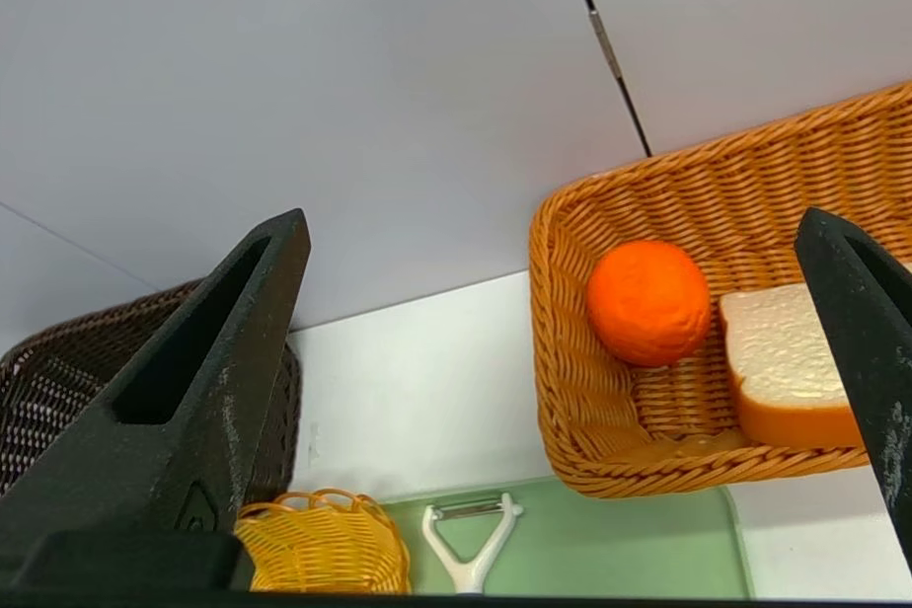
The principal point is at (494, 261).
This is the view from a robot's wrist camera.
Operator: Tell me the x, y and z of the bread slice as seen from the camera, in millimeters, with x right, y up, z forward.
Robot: (131, -66, 281)
